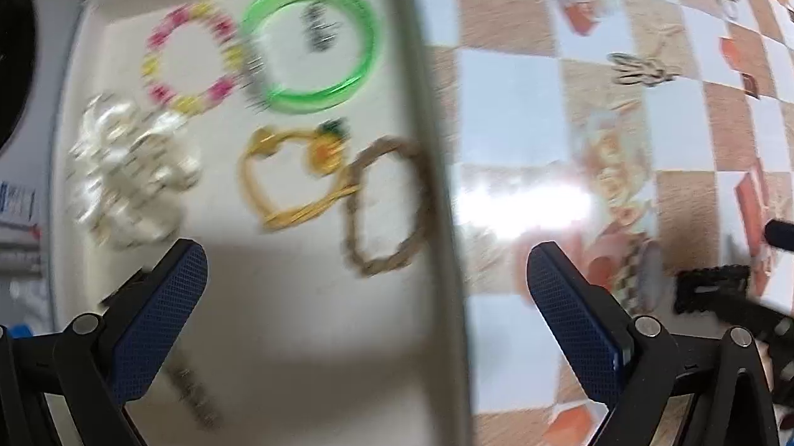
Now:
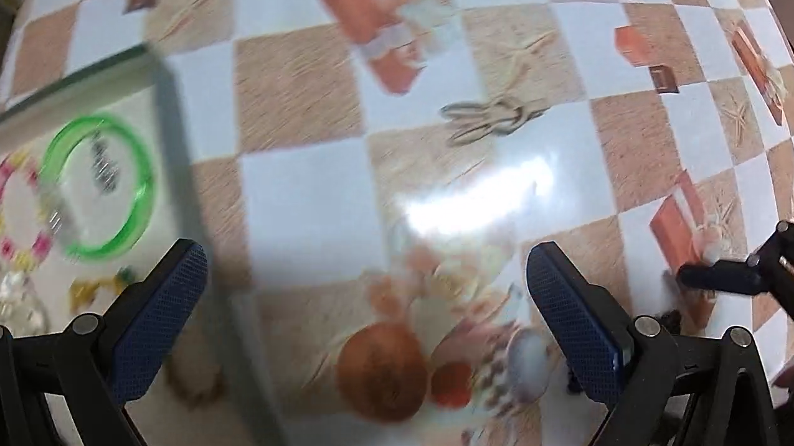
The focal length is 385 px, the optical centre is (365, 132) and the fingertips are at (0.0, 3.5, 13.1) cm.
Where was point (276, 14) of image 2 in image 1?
out of view
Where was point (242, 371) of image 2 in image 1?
[446, 234]
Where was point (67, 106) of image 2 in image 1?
out of view
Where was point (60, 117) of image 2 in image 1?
out of view
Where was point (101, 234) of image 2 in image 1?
[305, 87]
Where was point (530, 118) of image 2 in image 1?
[666, 79]
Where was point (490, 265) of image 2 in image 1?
[635, 181]
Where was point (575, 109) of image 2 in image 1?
[692, 84]
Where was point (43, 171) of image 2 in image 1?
[245, 21]
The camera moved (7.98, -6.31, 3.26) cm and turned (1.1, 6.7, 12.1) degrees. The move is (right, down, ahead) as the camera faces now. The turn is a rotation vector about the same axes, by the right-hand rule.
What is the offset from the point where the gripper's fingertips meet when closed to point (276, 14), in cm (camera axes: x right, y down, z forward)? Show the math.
In image 1: out of view, so can't triangulate
Depth ≈ 20.9 cm
Right of the camera ≈ -5.1 cm
Down from the camera ≈ -6.8 cm
From the fingertips = (right, down, depth) − fingertips = (-5.1, -6.8, 20.9) − (0.0, 3.5, 13.1) = (-5.1, -10.3, 7.8) cm
Between the fingers? no
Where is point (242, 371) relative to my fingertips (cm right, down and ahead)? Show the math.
In image 1: (446, 234)
Lens distortion: too large to triangulate
Depth ≈ 14.7 cm
Right of the camera ≈ -5.7 cm
Down from the camera ≈ 11.1 cm
From the fingertips = (right, down, depth) − fingertips = (-5.7, 11.1, 14.7) − (0.0, 3.5, 13.1) = (-5.7, 7.6, 1.6) cm
Between the fingers? no
